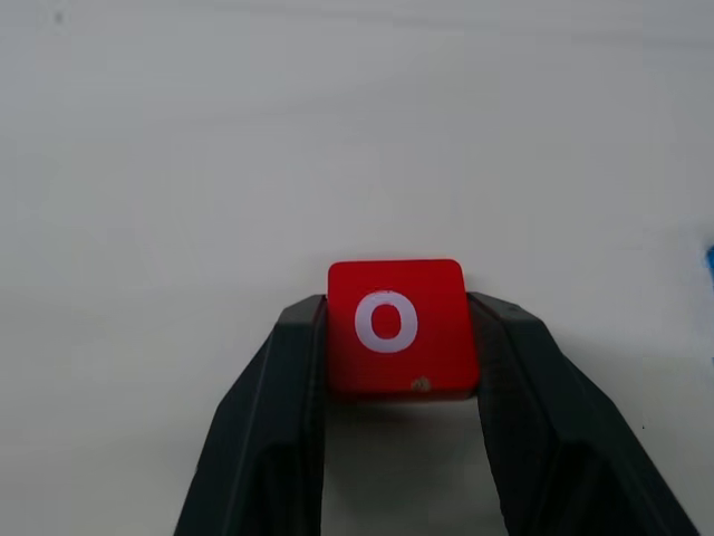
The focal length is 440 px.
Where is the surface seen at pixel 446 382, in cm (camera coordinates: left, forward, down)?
(-1.9, 8.6, 2.2)

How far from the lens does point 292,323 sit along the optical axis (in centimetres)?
7.8

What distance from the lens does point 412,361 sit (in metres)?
0.088

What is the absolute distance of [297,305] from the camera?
93mm

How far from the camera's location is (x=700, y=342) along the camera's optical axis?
12.0cm

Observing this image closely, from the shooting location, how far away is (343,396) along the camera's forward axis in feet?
0.286

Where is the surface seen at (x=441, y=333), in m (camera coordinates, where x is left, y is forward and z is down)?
(-0.018, 0.090, 0.013)

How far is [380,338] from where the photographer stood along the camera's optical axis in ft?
0.295

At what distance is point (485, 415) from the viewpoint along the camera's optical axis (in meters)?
0.083

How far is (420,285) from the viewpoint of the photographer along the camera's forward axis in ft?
0.313

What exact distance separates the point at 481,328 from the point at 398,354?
0.056 feet

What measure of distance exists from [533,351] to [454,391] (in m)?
0.022

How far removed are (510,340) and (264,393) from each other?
4.0 centimetres

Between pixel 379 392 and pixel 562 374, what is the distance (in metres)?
0.034

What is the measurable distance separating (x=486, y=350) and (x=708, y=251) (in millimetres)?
98

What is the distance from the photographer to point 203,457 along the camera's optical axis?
0.195 feet

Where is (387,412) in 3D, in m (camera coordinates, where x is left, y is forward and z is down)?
(-0.009, 0.105, 0.035)

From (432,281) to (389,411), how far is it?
3.4 cm
